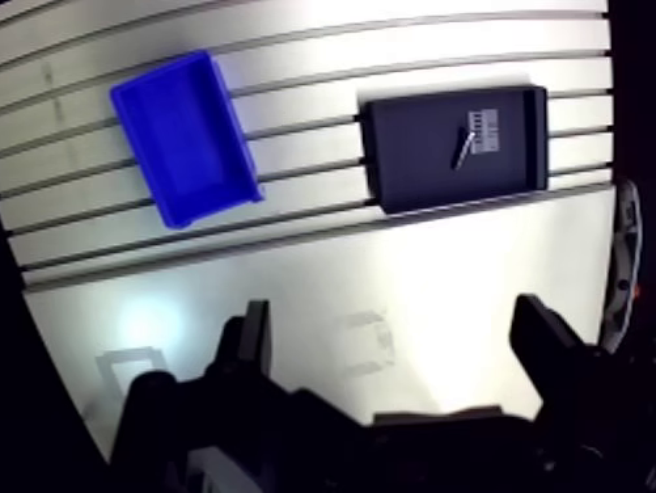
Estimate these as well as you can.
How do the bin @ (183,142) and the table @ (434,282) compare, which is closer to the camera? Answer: bin
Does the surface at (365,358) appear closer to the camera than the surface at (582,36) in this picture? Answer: no
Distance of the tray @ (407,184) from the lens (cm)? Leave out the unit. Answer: 56.8
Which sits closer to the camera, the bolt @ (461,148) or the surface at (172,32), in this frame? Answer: surface at (172,32)
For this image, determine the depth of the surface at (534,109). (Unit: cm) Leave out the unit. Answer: 53.1
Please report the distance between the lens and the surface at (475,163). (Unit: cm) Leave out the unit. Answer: 56.8
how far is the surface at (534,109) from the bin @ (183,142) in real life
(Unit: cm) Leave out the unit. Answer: 39.9
